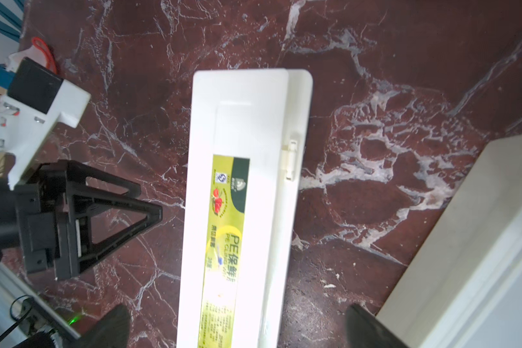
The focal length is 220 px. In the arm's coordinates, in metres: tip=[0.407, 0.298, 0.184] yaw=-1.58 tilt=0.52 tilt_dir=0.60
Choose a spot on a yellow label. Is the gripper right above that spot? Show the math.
Yellow label: at (230, 168)
Where the gripper would land: (268, 255)
Error right in the picture ~ -0.031 m
Error up in the picture ~ 0.064 m
Picture right, in the arm's axes = (cos(yaw), sin(yaw)) = (cos(-1.58), sin(-1.58)) = (-0.009, -1.000)
Picture up, in the arm's axes = (-sin(yaw), cos(yaw)) = (1.000, -0.009)
Move = error right * picture right + error up * picture up = -0.031 * (-0.009, -1.000) + 0.064 * (1.000, -0.009) = (0.064, 0.030) m
Target = tip + move = (0.407, 0.298) + (0.064, 0.030) = (0.471, 0.328) m
Distance to move = sqrt(0.064**2 + 0.030**2) = 0.071 m
Lined up (within 0.02 m)? 0.071 >= 0.02, so no
